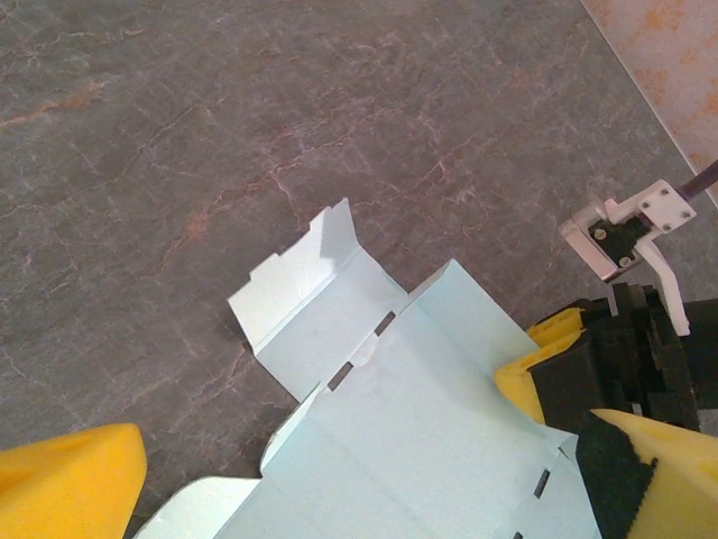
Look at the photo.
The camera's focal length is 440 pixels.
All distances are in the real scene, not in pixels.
* **the point at (656, 419) / the point at (647, 458) distance:** 0.17 metres
* **the point at (186, 235) / the point at (590, 310) distance:** 0.25 metres
* **the point at (152, 328) / the point at (121, 462) distance:** 0.15 metres
